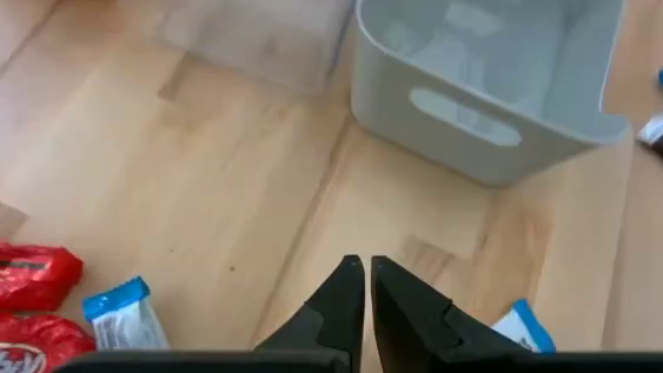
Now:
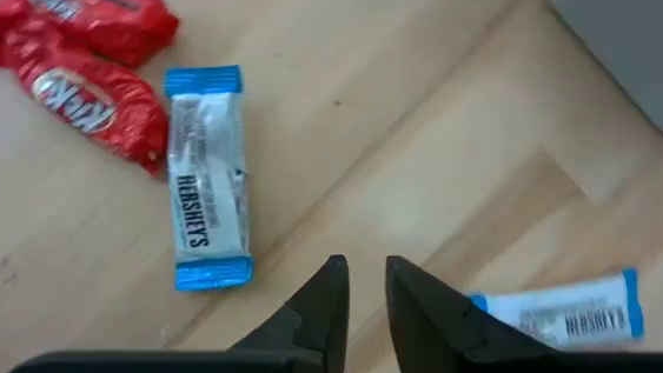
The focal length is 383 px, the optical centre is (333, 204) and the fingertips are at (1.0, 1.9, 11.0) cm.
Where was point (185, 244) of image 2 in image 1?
out of view
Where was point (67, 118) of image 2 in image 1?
out of view
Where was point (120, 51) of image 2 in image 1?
[38, 304]
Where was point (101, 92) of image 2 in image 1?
[28, 345]
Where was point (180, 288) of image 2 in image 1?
out of view
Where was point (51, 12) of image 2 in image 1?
out of view
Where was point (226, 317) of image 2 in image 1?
out of view
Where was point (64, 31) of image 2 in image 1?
out of view
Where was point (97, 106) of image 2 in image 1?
[27, 359]
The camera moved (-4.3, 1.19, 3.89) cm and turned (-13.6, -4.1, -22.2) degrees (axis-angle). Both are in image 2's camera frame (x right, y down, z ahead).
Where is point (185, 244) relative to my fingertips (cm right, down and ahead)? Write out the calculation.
Match in image 1: out of view, so can't triangulate
Depth ≈ 15.7 cm
Right of the camera = (x − centre x) × depth ÷ focal length = (185 − 333) × 15.7 ÷ 383 = -6.1 cm
Down from the camera = (y − centre y) × depth ÷ focal length = (244 − 204) × 15.7 ÷ 383 = 1.6 cm
From the fingertips = (right, down, depth) − fingertips = (-6.1, 1.6, 15.7) − (1.0, 1.9, 11.0) = (-7.1, -0.3, 4.7) cm
Between the fingers? no
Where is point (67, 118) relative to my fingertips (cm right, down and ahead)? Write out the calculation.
Match in image 1: out of view, so can't triangulate
Depth ≈ 15.3 cm
Right of the camera = (x − centre x) × depth ÷ focal length = (67 − 333) × 15.3 ÷ 383 = -10.6 cm
Down from the camera = (y − centre y) × depth ÷ focal length = (118 − 204) × 15.3 ÷ 383 = -3.4 cm
From the fingertips = (right, down, depth) − fingertips = (-10.6, -3.4, 15.3) − (1.0, 1.9, 11.0) = (-11.6, -5.3, 4.3) cm
Between the fingers? no
